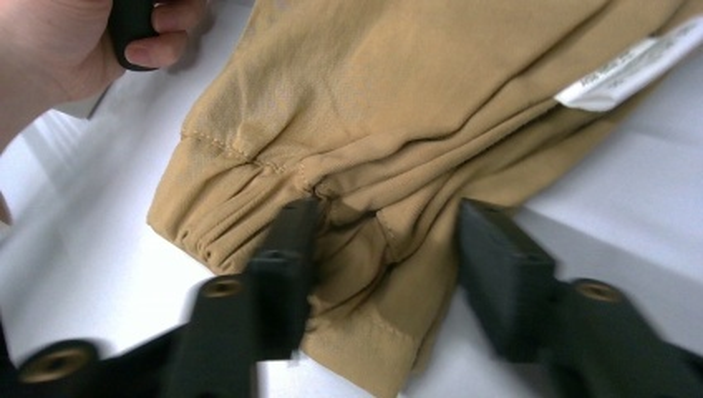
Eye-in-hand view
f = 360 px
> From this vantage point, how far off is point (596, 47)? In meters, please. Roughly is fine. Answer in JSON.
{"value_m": 0.07}
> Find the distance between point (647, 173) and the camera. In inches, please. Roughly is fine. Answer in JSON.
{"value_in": 4}
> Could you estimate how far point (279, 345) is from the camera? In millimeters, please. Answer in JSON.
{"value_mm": 73}
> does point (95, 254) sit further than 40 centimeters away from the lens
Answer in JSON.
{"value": false}
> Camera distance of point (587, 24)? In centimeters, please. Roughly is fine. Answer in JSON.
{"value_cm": 8}
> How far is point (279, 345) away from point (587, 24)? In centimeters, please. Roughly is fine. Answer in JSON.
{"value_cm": 9}
